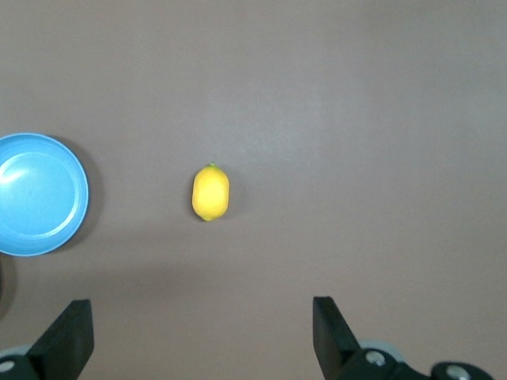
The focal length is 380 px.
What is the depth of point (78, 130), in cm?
62.7
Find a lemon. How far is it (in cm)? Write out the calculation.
Pixel: (211, 186)
Opposite edges: (210, 164), (210, 220)
Apparent span = 220 - 164 = 56 px
Actual span ~ 8.9 cm
Depth = focal length * actual span / apparent span = 380 * 8.9 / 56 = 60.4 cm
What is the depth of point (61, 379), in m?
0.120
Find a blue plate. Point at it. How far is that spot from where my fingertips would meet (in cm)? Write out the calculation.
Where the fingertips would meet: at (203, 302), depth ~ 16.4 cm
Blue plate: at (26, 183), depth ~ 61.3 cm
Ahead = object depth - fingertip depth = 61.3 - 16.4 = 44.9 cm
Right of the fingertips ~ -32.0 cm
Down from the fingertips ~ -3.1 cm
Distance = sqrt(ahead**2 + right**2 + down**2) = sqrt(44.9**2 + (-32.0)**2 + (-3.1)**2) = 55.2 cm
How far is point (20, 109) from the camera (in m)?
0.622
